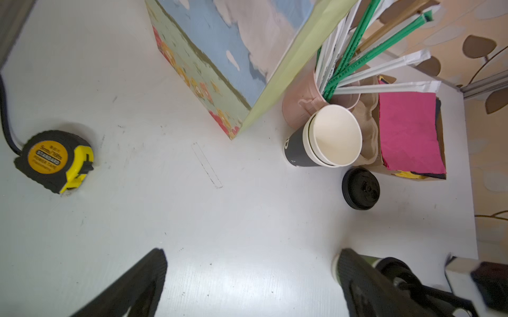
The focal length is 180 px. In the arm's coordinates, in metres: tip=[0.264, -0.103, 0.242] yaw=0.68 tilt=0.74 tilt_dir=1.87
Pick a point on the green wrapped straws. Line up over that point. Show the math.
Green wrapped straws: at (364, 59)
Going straight down, the gripper lands at: (209, 218)
Offset right in the picture ≈ 0.203 m
Offset up in the picture ≈ 0.222 m
Picture right, in the arm's axes = (cos(yaw), sin(yaw)) = (cos(0.68), sin(0.68)) = (0.778, 0.629)
Picture up, in the arm's axes = (-sin(yaw), cos(yaw)) = (-0.629, 0.778)
Move = offset right × picture right + offset up × picture up = 0.203 × (0.778, 0.629) + 0.222 × (-0.629, 0.778) = (0.018, 0.300) m
Target = tip + move = (0.264, -0.103) + (0.018, 0.300) = (0.282, 0.197) m
Distance to move = √(0.018² + 0.300²) = 0.301 m
Lined up before moving (within 0.02 m)? 0.301 ≥ 0.02, so no
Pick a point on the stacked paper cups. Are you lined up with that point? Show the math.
Stacked paper cups: at (329, 137)
Going straight down, the gripper lands at: (209, 218)
Offset right in the picture ≈ 0.159 m
Offset up in the picture ≈ 0.114 m
Picture right, in the arm's axes = (cos(yaw), sin(yaw)) = (cos(0.68), sin(0.68)) = (0.778, 0.629)
Picture up, in the arm's axes = (-sin(yaw), cos(yaw)) = (-0.629, 0.778)
Move = offset right × picture right + offset up × picture up = 0.159 × (0.778, 0.629) + 0.114 × (-0.629, 0.778) = (0.052, 0.189) m
Target = tip + move = (0.264, -0.103) + (0.052, 0.189) = (0.316, 0.086) m
Distance to move = √(0.052² + 0.189²) = 0.196 m
Lined up (within 0.02 m)? 0.196 ≥ 0.02, so no
